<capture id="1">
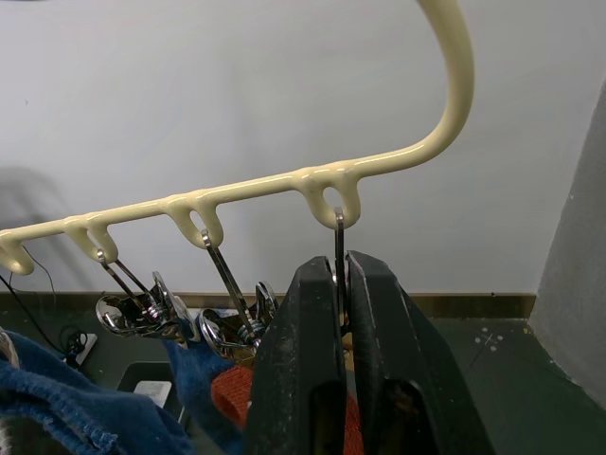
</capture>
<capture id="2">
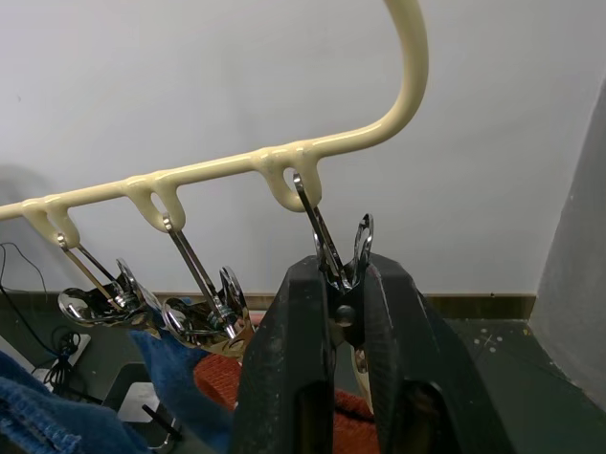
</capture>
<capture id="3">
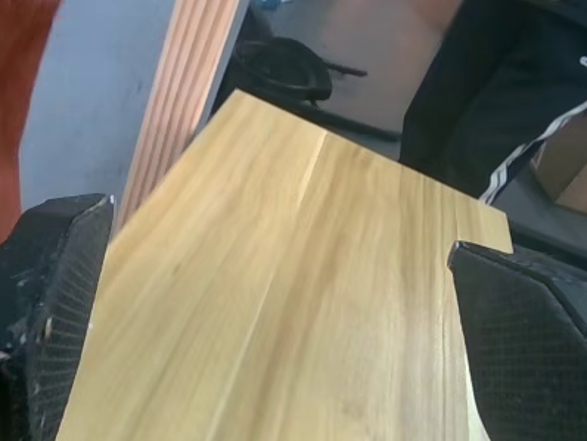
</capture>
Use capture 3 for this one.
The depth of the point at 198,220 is 37.0cm.
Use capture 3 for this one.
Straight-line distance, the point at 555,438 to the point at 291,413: 23.3cm.
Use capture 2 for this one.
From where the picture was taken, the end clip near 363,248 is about 9.9cm away.
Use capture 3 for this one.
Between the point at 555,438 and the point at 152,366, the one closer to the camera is the point at 555,438.
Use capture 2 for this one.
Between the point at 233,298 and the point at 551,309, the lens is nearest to the point at 233,298.
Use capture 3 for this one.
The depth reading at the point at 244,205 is 40.3cm.
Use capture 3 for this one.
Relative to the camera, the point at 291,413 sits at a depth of 29.3cm.
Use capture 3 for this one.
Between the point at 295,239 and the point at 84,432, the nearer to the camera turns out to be the point at 84,432.
